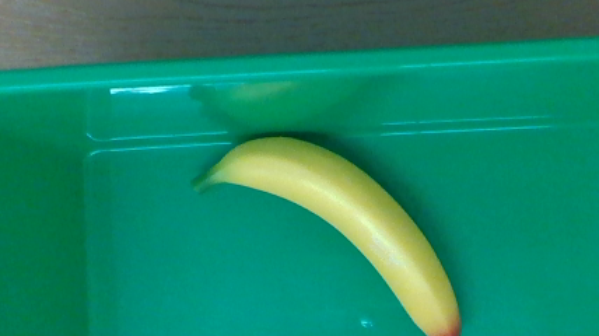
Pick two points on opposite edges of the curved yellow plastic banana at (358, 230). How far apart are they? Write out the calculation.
True span: about 15.5 cm
Endpoints: (232, 149), (452, 291)
Apparent span = sqrt((452 - 232)^2 + (291 - 149)^2) = 262 px
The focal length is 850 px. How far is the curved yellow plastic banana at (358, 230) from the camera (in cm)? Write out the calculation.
Depth = focal length * true span / apparent span = 850 * 15.5 / 262 = 50.3 cm
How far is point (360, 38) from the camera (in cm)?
53.9
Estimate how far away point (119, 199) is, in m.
0.535
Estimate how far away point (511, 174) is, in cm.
52.8
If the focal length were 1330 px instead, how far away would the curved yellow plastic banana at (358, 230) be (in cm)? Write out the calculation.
Depth = focal length * true span / apparent span = 1330 * 15.5 / 262 = 78.7 cm
